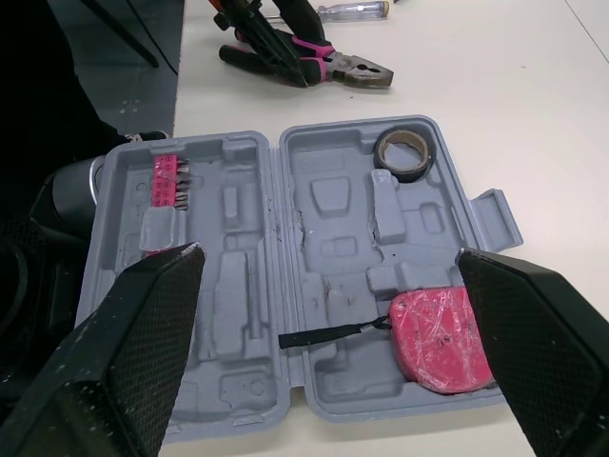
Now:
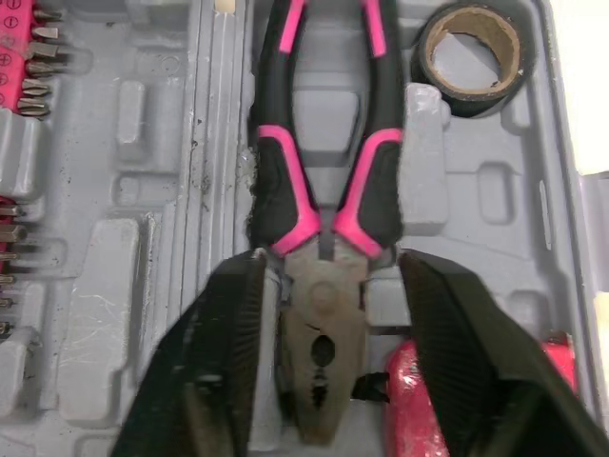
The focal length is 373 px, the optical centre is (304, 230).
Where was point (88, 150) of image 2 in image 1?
[209, 223]
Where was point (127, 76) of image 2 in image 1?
[225, 185]
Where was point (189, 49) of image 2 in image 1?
[260, 167]
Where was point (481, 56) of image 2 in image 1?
[409, 152]
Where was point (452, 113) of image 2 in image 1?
[399, 181]
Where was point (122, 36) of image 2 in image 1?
[219, 167]
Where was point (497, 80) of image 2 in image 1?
[420, 162]
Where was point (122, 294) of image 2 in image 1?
[241, 288]
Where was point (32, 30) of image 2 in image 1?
[177, 170]
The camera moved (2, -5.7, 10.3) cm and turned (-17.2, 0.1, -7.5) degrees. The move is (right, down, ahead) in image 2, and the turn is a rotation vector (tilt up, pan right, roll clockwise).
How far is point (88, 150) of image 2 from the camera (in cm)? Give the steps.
In image 1: (209, 223)
Lens distortion: small
Without the rotation = (209, 223) rotated by (17.2, -0.1, 7.5) degrees = (212, 94)
Shift in x = 212 - 88 = 124 px
Pixels from centre = 212 - 304 = -92 px
Depth = (focal length × move right - pixels from centre × move ahead) / shift = (373 × 2 - (-92) × 10.3) / 124 = (746 - (-947.6)) / 124 = 1693.6 / 124 = 13.7 cm
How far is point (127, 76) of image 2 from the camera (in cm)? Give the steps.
In image 1: (225, 185)
Lens distortion: small
Without the rotation = (225, 185) rotated by (17.2, -0.1, 7.5) degrees = (232, 52)
Shift in x = 232 - 127 = 105 px
Pixels from centre = 232 - 304 = -72 px
Depth = (focal length × move right - pixels from centre × move ahead) / shift = (373 × 2 - (-72) × 10.3) / 105 = (746 - (-741.6)) / 105 = 1487.6 / 105 = 14.2 cm
